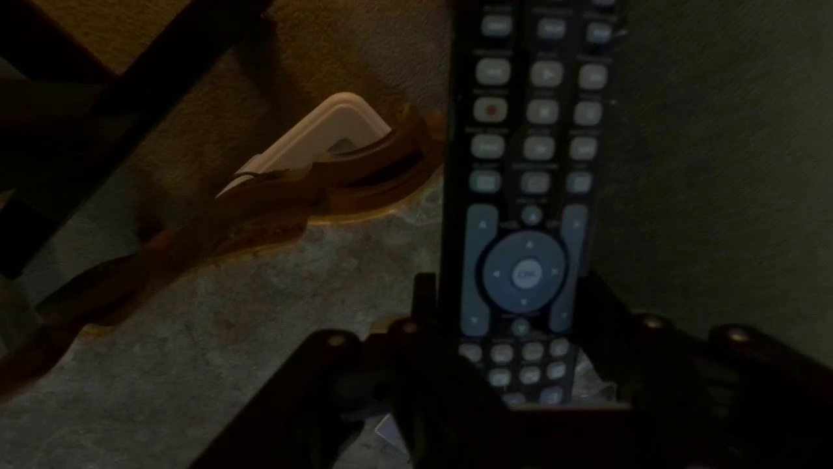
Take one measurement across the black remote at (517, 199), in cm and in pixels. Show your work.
Real size ≈ 4.4 cm
Edge pixels: (444, 196), (594, 204)
Apparent size = sqrt((594 - 444)^2 + (204 - 196)^2) = 150 px
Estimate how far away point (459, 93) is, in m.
0.13
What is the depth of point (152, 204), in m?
0.88
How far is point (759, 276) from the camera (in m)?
0.28
